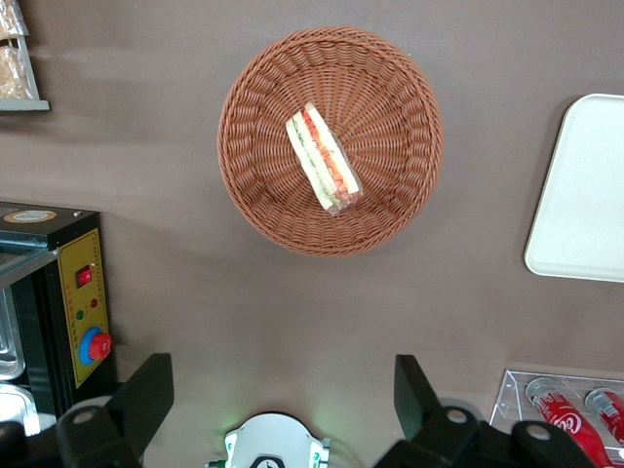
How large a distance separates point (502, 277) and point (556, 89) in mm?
281

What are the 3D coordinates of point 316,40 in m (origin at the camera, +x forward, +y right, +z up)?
(0.448, 0.002, 0.236)

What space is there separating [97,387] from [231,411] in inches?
9.38

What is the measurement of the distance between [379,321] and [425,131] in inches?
12.50

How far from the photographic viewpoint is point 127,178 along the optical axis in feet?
1.878

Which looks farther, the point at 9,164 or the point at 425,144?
the point at 9,164

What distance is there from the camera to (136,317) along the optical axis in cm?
65.5

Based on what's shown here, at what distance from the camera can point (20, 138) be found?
559 millimetres

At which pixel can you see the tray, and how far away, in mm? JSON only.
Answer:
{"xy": [580, 195], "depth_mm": 551}

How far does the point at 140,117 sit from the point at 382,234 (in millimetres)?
384

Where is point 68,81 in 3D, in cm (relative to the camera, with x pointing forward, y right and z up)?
(52.9, -34.6, 22.2)

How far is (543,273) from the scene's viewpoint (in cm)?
58.7

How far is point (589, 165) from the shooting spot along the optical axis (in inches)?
21.09

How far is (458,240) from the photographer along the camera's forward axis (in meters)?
0.584

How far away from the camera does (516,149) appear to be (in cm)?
53.5

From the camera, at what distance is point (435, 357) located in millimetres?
657

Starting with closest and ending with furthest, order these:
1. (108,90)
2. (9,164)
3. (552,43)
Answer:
(552,43)
(108,90)
(9,164)

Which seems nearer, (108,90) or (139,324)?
(108,90)
